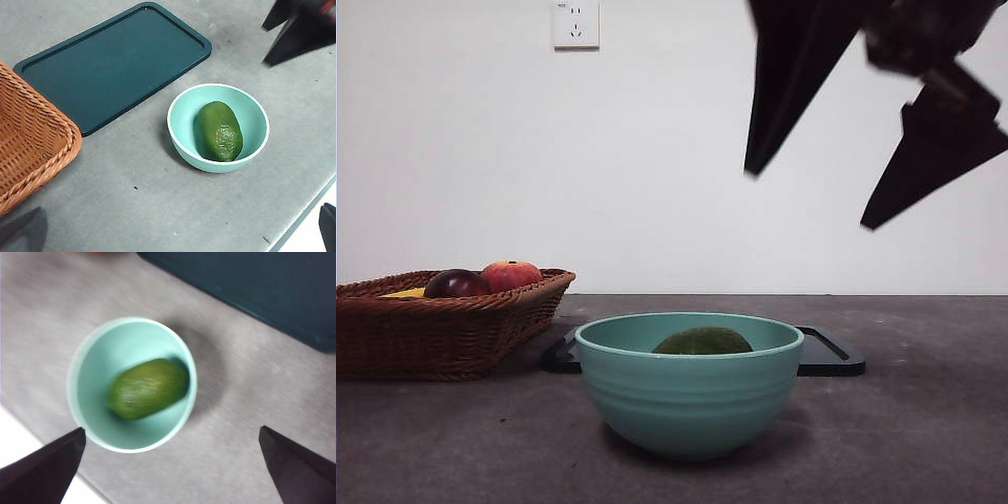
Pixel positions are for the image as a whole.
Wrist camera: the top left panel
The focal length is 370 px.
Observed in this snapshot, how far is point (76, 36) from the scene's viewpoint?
58.7 centimetres

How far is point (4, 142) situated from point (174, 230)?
0.23 metres

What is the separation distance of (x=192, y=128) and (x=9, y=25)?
0.35 metres

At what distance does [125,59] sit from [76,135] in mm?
199

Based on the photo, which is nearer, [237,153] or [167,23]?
[237,153]

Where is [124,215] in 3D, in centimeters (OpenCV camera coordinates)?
(-4.8, 10.1, 41.5)

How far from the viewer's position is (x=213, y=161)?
44.2cm

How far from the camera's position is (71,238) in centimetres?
39.7

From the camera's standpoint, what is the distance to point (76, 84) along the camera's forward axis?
1.728 feet

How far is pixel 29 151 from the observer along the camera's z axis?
17.73 inches

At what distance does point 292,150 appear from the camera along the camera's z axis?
47.7 centimetres

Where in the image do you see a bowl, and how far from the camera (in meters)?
(183, 147), 0.424 meters

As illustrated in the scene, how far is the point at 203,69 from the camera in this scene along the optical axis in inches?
22.11

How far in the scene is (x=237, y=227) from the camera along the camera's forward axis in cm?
41.1

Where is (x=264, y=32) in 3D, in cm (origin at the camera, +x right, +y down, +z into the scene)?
(16.3, -16.0, 62.0)

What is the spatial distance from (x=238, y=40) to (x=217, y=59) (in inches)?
2.35

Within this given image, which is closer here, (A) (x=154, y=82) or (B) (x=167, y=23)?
(A) (x=154, y=82)

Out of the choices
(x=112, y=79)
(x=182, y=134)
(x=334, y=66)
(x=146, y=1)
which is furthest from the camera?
(x=146, y=1)
